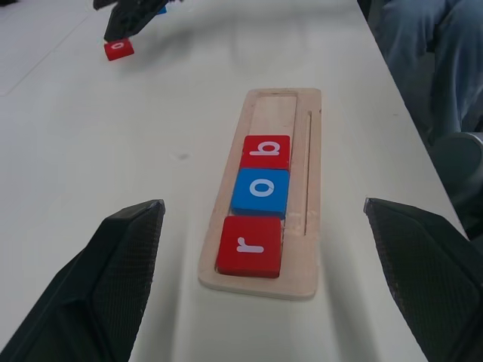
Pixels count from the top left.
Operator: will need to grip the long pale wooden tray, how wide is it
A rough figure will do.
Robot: Approximately 0.06 m.
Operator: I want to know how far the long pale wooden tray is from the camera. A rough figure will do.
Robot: The long pale wooden tray sits about 0.14 m away.
